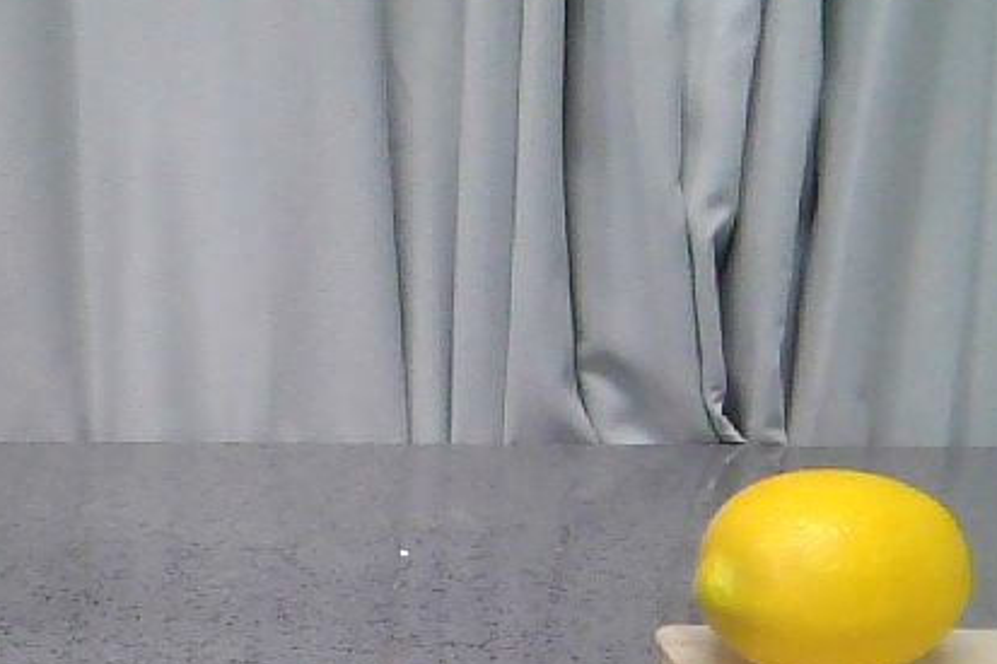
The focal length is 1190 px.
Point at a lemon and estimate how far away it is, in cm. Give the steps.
Pixel: (831, 571)
Edges: (696, 575), (971, 575)
Size in the image = 971 - 696 = 275 px
True size ≈ 7.8 cm
Distance = focal length · true size / size in the image = 1190 · 7.8 / 275 = 33.8 cm
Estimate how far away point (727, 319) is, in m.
0.718
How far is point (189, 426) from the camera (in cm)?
73.9
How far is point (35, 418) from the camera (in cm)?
73.2
